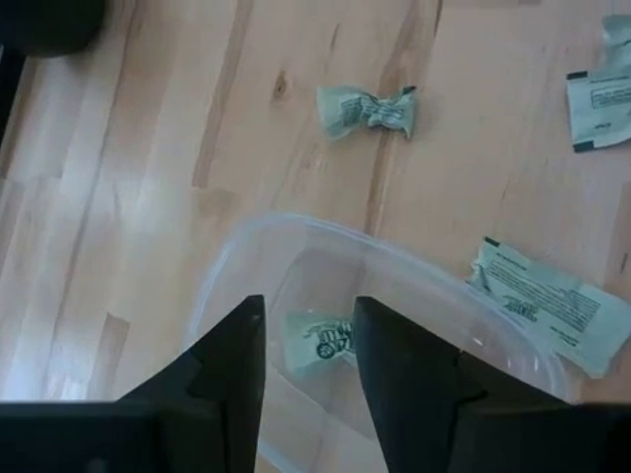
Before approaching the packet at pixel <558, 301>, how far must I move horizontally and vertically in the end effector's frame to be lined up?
right: 4.2 in, down: 1.0 in
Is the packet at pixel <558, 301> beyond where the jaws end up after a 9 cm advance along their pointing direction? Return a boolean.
false
